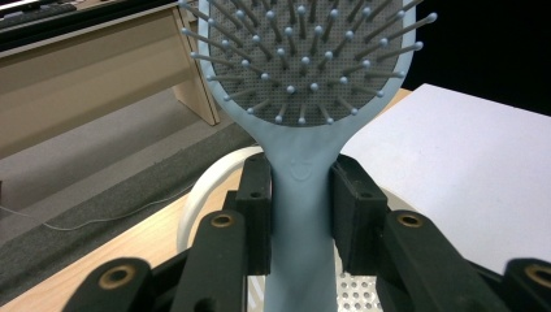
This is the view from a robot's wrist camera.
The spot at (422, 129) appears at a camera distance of 380 mm.
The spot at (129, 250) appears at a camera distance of 322 mm.
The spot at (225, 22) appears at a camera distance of 85 mm.
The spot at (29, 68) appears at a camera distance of 1099 mm.
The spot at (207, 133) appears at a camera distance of 1737 mm.
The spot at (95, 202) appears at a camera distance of 1385 mm.
